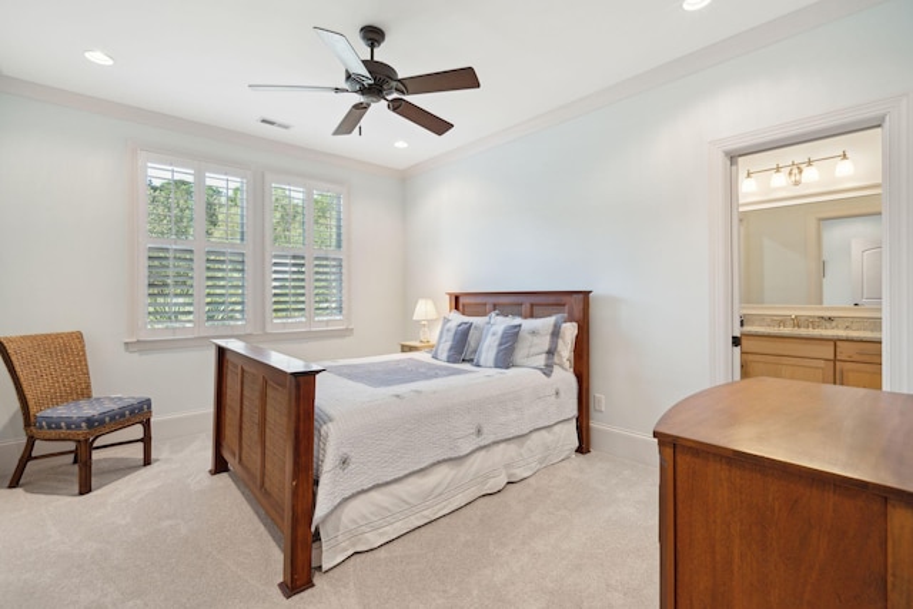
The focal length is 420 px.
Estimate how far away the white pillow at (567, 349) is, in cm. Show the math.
Edges: (570, 321), (564, 370)
True span: about 37.8 cm
Apparent span = sqrt((570 - 564)^2 + (370 - 321)^2) = 49 px
Depth = focal length * true span / apparent span = 420 * 37.8 / 49 = 324.0 cm
